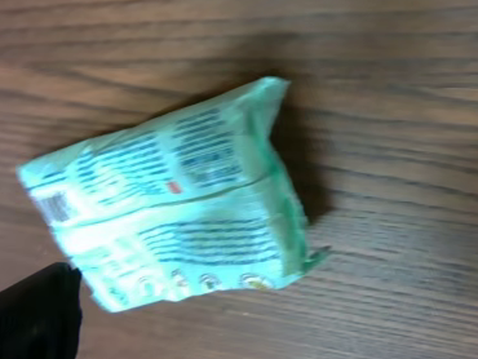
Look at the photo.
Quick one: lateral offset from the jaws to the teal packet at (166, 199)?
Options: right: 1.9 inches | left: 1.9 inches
left: 1.9 inches
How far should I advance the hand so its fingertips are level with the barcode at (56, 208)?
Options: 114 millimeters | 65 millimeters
65 millimeters
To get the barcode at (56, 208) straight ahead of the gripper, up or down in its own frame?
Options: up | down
down
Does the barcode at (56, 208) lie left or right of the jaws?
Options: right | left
left
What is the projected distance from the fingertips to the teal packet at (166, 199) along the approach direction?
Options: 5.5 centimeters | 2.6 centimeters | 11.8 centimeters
5.5 centimeters
